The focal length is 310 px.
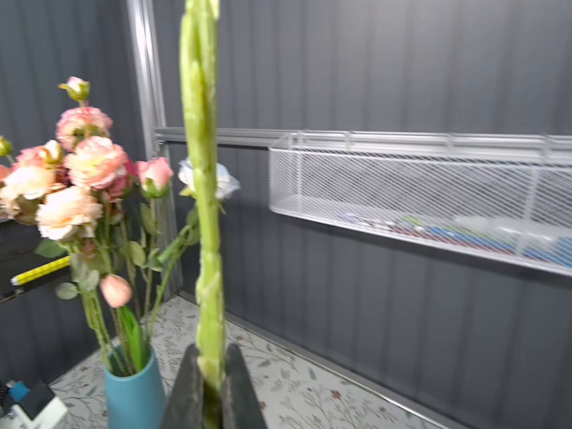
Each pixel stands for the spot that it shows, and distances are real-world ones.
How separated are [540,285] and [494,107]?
0.247m

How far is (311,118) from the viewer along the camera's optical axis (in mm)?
608

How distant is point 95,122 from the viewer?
403 millimetres

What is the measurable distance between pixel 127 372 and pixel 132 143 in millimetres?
542

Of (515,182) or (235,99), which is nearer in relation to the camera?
(515,182)

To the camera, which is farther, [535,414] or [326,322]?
[326,322]

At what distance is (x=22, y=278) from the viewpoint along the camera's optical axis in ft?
1.442

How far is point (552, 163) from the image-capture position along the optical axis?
44.5 centimetres

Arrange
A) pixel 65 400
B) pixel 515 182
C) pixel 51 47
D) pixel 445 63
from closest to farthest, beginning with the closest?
pixel 515 182 < pixel 445 63 < pixel 51 47 < pixel 65 400

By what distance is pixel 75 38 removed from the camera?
1.885 ft

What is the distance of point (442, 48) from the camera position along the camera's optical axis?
1.600 ft

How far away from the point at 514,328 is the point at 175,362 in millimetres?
623

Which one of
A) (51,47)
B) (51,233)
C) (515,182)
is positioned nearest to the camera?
(51,233)

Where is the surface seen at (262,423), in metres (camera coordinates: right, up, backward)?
(-0.006, -0.040, -0.068)

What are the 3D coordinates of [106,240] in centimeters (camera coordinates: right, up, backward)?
(-26.3, -3.8, -41.4)

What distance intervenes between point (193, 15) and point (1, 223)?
698 mm

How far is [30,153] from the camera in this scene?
1.207ft

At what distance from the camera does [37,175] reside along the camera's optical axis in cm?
33.5

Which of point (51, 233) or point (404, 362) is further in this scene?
point (404, 362)

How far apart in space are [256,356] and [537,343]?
481 millimetres

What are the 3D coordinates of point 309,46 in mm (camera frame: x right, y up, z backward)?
(39, 288, -565)

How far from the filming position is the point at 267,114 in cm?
64.7

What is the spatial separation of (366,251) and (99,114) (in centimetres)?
52.9
